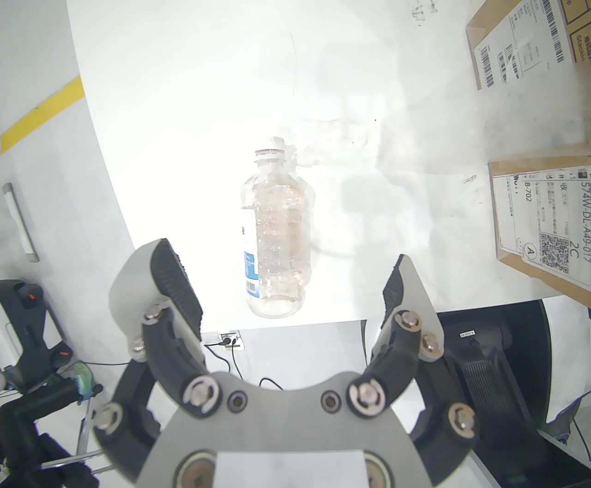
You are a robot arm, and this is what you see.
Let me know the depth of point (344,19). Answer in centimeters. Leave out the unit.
20.3
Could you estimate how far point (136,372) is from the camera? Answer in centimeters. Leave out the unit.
7.7
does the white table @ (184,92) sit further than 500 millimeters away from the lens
no
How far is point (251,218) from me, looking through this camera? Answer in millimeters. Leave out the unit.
210
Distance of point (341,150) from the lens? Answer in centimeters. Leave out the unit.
23.7
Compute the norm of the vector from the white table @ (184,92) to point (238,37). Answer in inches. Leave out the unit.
3.3
